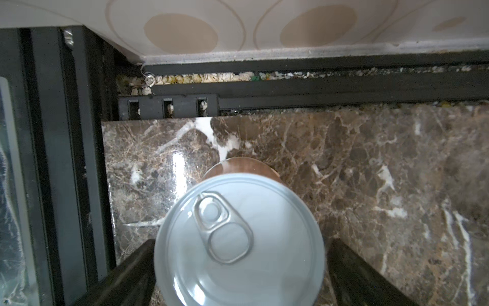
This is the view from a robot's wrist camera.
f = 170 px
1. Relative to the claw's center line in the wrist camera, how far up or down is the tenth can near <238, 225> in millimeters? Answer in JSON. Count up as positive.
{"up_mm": 27}
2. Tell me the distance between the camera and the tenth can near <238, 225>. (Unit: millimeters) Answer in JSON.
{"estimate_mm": 76}
